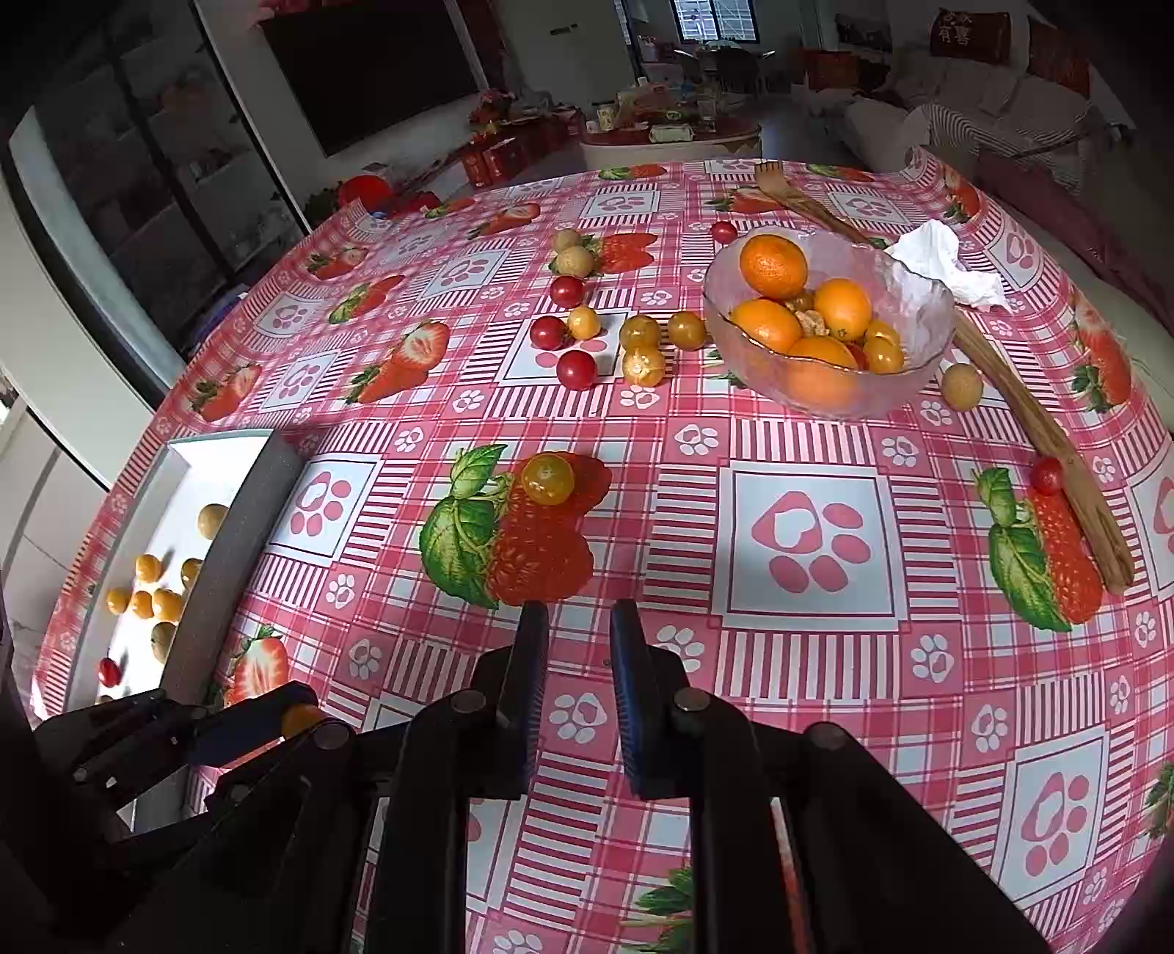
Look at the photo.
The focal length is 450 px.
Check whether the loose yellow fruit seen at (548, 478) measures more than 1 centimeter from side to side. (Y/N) Y
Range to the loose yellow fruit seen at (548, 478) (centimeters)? 18.3
